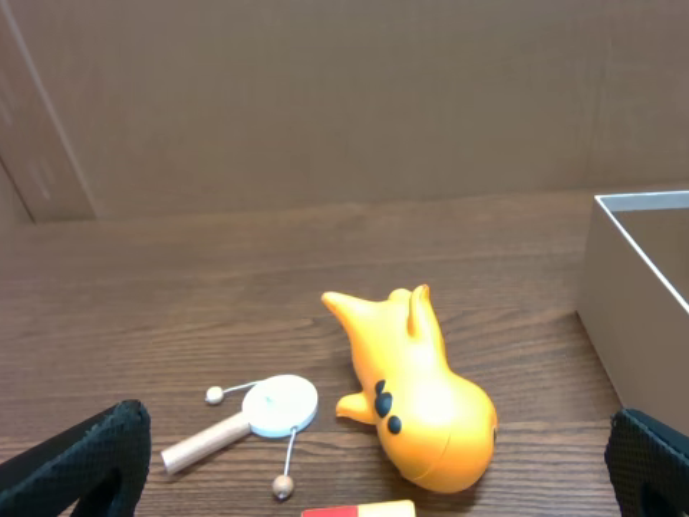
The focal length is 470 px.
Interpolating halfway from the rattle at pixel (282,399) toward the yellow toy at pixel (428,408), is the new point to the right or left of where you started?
right

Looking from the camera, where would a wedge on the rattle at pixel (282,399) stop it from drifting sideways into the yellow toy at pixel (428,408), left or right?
right

